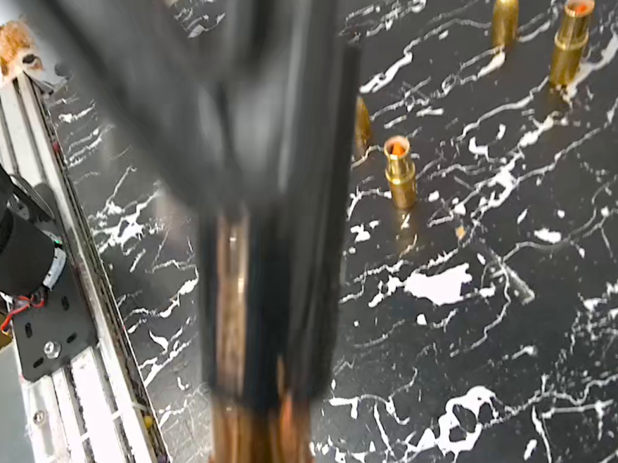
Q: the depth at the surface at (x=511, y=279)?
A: The camera sees the surface at (x=511, y=279) at a depth of 31.8cm.
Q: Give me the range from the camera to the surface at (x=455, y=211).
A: The distance from the camera to the surface at (x=455, y=211) is 35.2cm.
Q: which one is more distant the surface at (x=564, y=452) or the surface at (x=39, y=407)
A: Between the surface at (x=564, y=452) and the surface at (x=39, y=407), the greater distance from the camera belongs to the surface at (x=39, y=407).
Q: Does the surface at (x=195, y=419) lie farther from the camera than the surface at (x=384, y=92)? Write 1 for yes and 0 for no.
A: 0
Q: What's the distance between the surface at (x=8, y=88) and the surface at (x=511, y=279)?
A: The actual distance between the surface at (x=8, y=88) and the surface at (x=511, y=279) is close to 63.6cm.
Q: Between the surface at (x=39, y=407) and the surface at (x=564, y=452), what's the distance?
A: Measured point to point, the surface at (x=39, y=407) and the surface at (x=564, y=452) are 37.6cm apart.
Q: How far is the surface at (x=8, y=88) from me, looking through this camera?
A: In camera coordinates, the surface at (x=8, y=88) has a depth of 60.5cm.
